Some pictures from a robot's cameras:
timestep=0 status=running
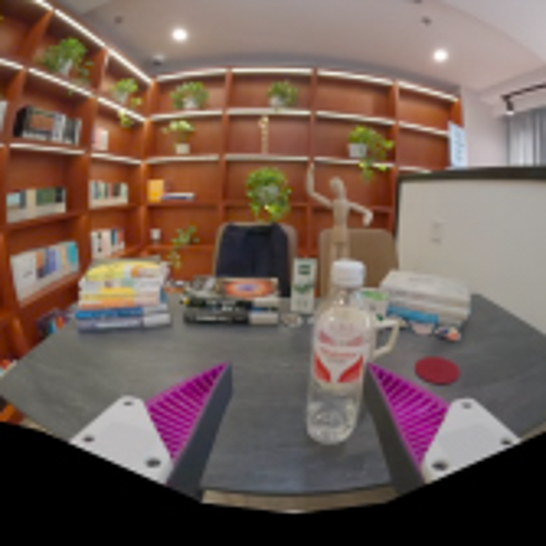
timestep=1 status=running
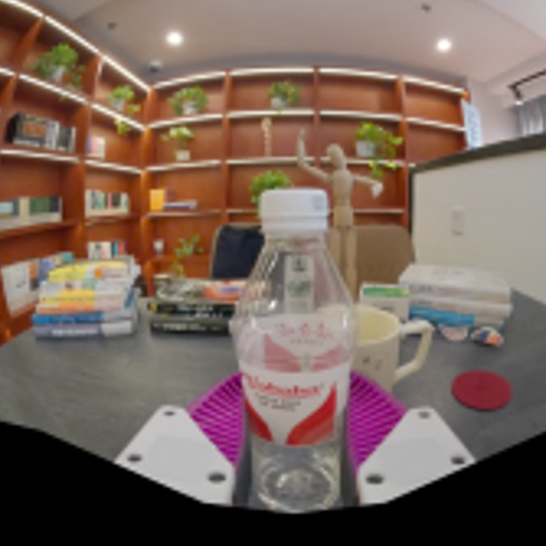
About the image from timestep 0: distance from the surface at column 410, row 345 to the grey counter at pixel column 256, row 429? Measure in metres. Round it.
0.4
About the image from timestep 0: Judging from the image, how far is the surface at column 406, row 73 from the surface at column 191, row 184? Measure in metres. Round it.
2.5
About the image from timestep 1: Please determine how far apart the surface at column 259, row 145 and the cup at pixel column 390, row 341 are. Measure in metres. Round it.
2.5
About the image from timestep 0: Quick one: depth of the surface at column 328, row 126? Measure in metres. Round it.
2.4
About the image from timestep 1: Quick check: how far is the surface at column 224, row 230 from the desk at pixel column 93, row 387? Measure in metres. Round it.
0.9
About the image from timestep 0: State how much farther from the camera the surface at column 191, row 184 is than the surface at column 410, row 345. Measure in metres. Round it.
2.1
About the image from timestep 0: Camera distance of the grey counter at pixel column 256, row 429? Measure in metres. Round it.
0.3
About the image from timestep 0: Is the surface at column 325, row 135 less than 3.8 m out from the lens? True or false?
True.
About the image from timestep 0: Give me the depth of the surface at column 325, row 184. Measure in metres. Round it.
2.5
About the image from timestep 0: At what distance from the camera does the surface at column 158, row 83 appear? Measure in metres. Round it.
2.3
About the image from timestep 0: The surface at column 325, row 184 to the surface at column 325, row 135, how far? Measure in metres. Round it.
0.5
